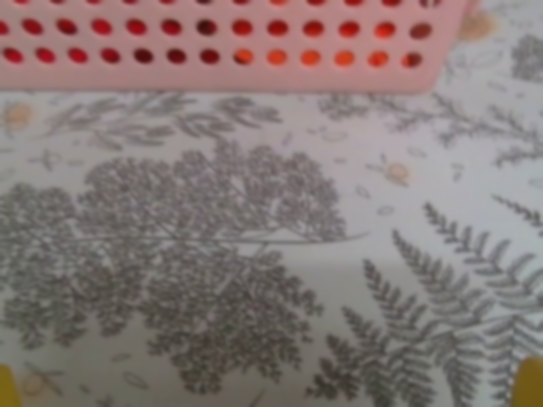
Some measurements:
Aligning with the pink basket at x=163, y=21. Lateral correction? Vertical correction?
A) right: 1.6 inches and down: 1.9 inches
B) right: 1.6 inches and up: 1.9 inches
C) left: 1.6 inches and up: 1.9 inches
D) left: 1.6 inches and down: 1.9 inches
C
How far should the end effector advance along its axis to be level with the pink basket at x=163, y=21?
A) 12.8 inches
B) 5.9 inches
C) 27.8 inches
B
